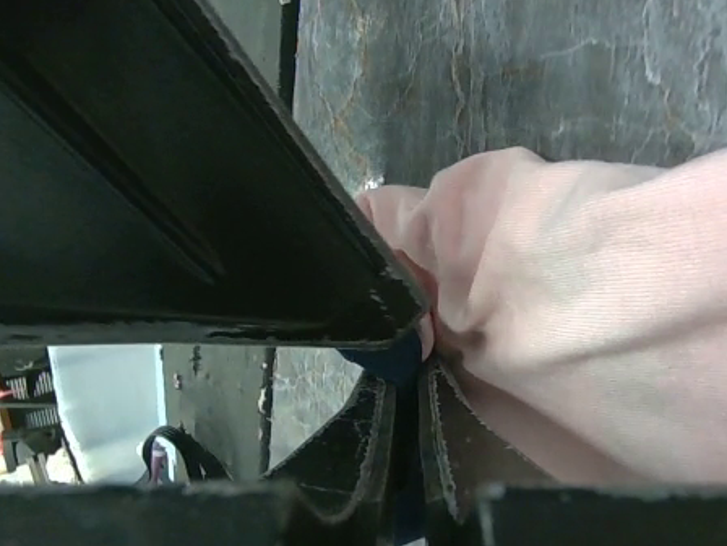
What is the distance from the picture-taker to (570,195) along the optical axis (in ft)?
0.341

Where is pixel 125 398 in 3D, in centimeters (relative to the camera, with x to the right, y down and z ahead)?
(-17.2, 9.2, 47.4)

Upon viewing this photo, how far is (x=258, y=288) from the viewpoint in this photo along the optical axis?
0.102 metres

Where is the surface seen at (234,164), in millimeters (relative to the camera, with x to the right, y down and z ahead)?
(-19, -16, 96)

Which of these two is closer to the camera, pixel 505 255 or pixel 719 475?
pixel 719 475

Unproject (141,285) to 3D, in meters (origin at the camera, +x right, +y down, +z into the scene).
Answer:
(-0.033, 0.002, 0.097)

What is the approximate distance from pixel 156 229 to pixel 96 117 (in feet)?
0.056

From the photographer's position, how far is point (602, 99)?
102mm

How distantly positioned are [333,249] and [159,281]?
27 millimetres

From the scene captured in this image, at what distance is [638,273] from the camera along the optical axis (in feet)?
0.288

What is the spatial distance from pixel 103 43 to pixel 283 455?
0.060 m

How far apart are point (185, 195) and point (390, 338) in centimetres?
4.2

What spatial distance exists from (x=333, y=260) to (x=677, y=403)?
0.057 m

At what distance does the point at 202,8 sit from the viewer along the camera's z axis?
85 millimetres

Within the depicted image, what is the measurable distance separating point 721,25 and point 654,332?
0.044 meters

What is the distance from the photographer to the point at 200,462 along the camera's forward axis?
13.02 inches

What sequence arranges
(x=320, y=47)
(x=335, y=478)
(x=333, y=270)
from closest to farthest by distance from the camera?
(x=335, y=478), (x=333, y=270), (x=320, y=47)

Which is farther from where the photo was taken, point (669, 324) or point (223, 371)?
point (223, 371)

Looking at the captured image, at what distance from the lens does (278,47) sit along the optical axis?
0.622 feet

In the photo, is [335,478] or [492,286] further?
[492,286]

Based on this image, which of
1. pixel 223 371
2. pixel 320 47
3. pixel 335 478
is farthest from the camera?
pixel 223 371

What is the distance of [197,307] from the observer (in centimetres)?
10.0

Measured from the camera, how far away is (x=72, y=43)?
84mm
